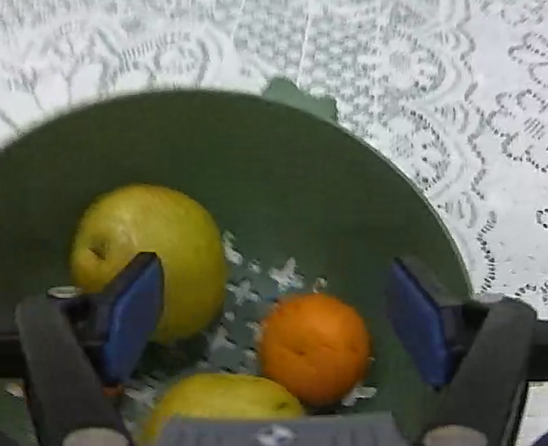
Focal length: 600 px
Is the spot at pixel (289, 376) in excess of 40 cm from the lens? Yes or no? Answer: No
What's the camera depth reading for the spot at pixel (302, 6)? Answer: Along the camera's viewing axis, the spot at pixel (302, 6) is 40.4 cm out.
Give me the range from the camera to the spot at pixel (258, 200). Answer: The estimated depth of the spot at pixel (258, 200) from the camera is 27.3 cm.
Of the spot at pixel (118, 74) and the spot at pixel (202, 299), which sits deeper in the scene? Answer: Between the spot at pixel (202, 299) and the spot at pixel (118, 74), the one that lies farther from the camera is the spot at pixel (118, 74).
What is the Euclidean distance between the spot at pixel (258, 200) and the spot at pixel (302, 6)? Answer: Taking depth into account, the spot at pixel (258, 200) and the spot at pixel (302, 6) are 19.3 cm apart.
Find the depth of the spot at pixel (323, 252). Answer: The depth of the spot at pixel (323, 252) is 27.0 cm.
